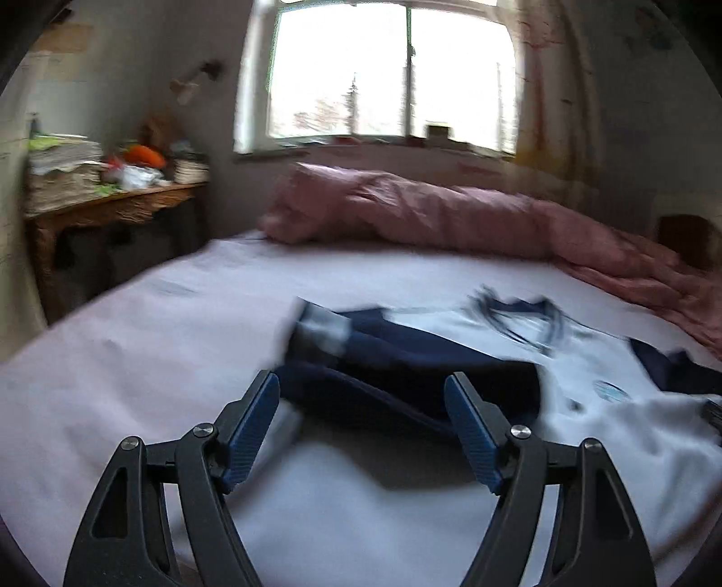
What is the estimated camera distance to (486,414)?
8.3 cm

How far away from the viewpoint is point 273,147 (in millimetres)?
1146

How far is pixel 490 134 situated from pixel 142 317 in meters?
1.463

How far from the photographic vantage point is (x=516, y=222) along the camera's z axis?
0.778 meters

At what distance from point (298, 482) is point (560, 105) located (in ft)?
4.335

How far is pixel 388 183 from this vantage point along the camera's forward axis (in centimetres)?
85.1

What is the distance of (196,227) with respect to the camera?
115.2cm

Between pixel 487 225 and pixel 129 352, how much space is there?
0.911 metres

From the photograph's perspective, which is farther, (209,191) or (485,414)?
(209,191)

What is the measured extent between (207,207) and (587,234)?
63.21 inches

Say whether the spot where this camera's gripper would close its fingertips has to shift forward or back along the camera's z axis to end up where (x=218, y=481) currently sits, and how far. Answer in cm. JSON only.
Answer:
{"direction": "back", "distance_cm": 7.4}

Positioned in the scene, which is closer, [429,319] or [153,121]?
[429,319]

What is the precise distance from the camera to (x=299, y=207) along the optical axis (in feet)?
2.478

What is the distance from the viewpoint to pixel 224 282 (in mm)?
494

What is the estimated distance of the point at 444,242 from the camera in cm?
79.1

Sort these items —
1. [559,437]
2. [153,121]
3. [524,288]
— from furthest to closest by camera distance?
[153,121], [524,288], [559,437]

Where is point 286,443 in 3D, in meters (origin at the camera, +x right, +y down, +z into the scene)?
(-0.052, 0.101, 0.177)

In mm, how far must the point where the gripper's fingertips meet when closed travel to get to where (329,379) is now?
63

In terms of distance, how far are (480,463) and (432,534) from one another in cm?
9.9

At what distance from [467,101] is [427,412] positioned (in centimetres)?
141.9

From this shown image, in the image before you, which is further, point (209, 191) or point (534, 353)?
point (209, 191)

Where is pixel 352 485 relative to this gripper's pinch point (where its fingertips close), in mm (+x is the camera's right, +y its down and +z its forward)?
(-4, 84, 22)

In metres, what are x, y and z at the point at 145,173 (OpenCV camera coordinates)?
(-0.895, -0.536, 0.810)

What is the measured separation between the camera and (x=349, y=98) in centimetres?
109.0

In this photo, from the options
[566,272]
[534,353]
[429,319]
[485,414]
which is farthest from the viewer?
[566,272]

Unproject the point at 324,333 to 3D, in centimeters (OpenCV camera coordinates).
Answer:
(-3.0, 2.6, 23.5)

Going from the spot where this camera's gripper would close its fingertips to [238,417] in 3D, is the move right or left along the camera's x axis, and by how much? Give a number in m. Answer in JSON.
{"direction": "left", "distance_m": 0.039}
